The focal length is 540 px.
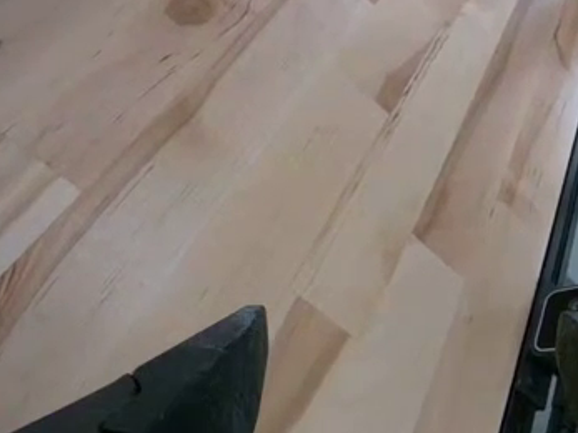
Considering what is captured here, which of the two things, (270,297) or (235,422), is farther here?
(270,297)

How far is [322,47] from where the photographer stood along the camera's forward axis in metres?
0.303

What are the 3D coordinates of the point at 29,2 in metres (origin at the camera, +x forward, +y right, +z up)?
(0.236, -0.102, 0.085)

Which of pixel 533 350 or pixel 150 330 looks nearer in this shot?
pixel 150 330

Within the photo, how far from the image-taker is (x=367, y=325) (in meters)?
0.253

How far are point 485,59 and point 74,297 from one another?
31.1cm

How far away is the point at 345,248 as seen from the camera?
0.863ft

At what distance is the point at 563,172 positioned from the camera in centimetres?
37.5

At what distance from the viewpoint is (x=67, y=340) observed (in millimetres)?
197

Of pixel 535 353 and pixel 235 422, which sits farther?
pixel 535 353

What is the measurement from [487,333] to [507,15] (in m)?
0.264

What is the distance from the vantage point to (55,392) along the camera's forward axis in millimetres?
190

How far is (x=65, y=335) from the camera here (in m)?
0.197

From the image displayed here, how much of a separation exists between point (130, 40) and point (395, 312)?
17.3 centimetres

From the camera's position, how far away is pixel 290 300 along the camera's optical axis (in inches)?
9.45

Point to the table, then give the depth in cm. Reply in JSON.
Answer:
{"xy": [170, 140], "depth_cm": 24.2}

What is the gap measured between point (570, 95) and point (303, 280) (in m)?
0.308

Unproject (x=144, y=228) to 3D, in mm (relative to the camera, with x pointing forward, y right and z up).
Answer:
(223, -56, -5)
